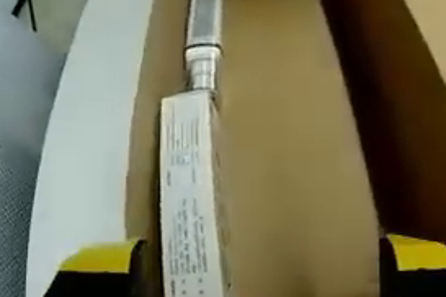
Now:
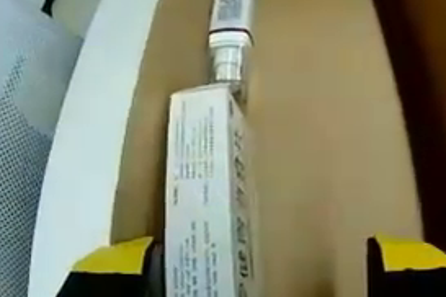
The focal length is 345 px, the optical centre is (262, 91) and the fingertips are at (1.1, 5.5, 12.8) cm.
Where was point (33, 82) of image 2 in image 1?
[18, 87]
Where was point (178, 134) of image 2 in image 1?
[169, 131]
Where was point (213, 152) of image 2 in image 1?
[198, 145]
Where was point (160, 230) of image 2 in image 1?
[153, 211]
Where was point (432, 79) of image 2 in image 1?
[377, 84]
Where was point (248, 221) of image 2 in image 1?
[224, 201]
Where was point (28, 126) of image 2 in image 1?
[16, 129]
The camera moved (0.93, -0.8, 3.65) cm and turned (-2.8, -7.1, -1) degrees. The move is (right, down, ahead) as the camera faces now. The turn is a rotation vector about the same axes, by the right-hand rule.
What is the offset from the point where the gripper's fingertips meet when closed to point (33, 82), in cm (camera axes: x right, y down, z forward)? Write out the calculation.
Same point in image 1: (18, 87)
Lens distortion: too large to triangulate
Depth ≈ 24.9 cm
Right of the camera ≈ -19.6 cm
Down from the camera ≈ -0.8 cm
Offset = (right, down, depth) - fingertips = (-19.6, -0.8, 24.9) - (1.1, 5.5, 12.8) = (-20.7, -6.3, 12.1) cm
Between the fingers? no
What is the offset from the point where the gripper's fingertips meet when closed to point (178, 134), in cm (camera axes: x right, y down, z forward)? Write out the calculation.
Same point in image 1: (169, 131)
Lens distortion: small
Corrected for the turn = (169, 131) rotated by (2.8, 7.1, 1) degrees = (213, 112)
Disparity in x = 213 - 178 = 35 px
Pixels from centre = 213 - 262 = -49 px
Depth = (focal length × move right - pixels from centre × move ahead) / disparity = (345 × 0.93 - (-49) × 3.65) / 35 = (320.85 - (-178.85)) / 35 = 499.7 / 35 = 14.3 cm
Right of the camera = (x - centre x) × depth / focal length = (178 - 262) × 14.3 / 345 = -3.5 cm
Down from the camera = (y - centre y) × depth / focal length = (134 - 91) × 14.3 / 345 = 1.8 cm
Offset = (right, down, depth) - fingertips = (-3.5, 1.8, 14.3) - (1.1, 5.5, 12.8) = (-4.6, -3.7, 1.5) cm
Between the fingers? no
